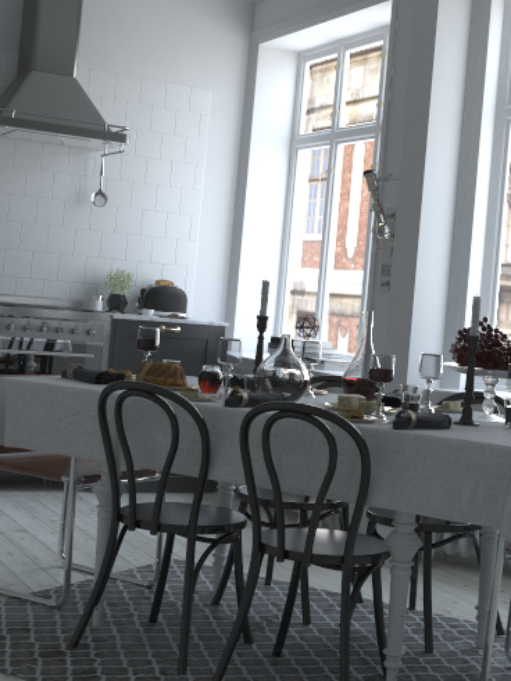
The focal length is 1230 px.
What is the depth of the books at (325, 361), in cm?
697.0
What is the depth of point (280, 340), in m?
7.279
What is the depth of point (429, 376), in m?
4.425
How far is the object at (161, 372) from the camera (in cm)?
456.8
